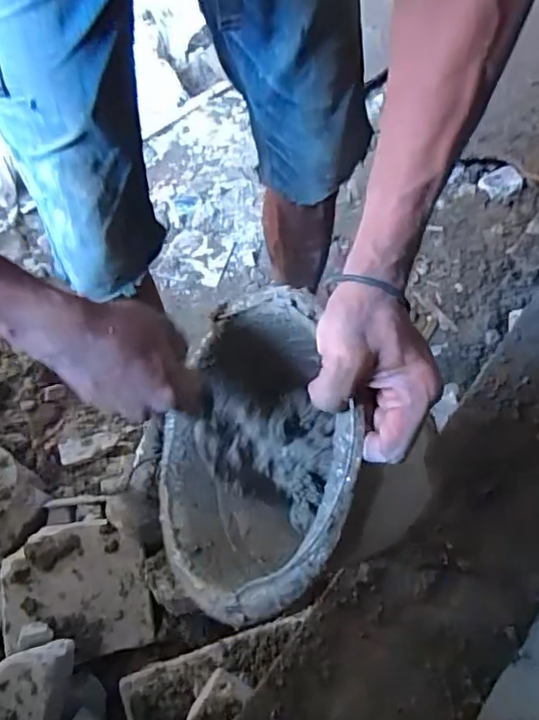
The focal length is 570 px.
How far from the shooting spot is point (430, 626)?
66.3 cm

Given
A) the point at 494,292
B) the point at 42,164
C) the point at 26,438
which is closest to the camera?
the point at 42,164

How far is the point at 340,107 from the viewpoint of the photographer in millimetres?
634

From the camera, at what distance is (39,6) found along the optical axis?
1.525ft

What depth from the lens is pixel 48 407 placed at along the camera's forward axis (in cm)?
102.1

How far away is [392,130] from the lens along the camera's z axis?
35.6 cm

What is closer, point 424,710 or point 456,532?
point 424,710

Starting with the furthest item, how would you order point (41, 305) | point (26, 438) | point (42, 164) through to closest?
point (26, 438)
point (42, 164)
point (41, 305)

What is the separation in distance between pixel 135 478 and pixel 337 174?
19.77 inches

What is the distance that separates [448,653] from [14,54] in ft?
2.44

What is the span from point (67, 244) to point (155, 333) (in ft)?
0.76

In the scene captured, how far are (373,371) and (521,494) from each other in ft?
1.72

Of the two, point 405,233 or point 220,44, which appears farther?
point 220,44

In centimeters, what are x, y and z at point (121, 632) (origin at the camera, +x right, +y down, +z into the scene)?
(-20.6, 38.0, 74.4)

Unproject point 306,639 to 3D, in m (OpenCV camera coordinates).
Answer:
(0.044, 0.339, 0.649)

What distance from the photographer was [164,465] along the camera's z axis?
529 mm

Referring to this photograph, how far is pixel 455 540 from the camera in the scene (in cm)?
70.8

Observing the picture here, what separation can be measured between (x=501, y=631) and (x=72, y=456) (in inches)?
27.61

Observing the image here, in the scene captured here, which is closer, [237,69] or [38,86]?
[38,86]

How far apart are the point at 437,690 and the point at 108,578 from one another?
1.490 feet

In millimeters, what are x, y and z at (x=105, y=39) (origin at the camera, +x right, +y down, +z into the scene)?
(-133, -254, 492)

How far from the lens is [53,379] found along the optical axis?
1.04 meters

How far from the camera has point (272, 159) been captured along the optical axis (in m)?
0.66
